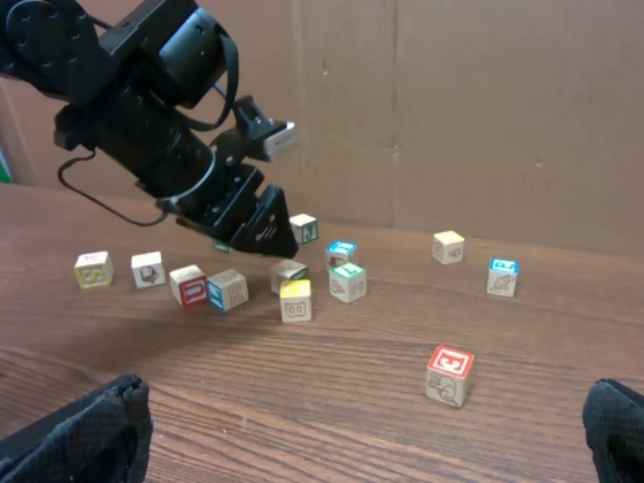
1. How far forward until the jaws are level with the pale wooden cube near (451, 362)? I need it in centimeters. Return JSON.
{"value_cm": 19}
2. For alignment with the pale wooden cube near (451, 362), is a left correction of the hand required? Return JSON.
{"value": false}
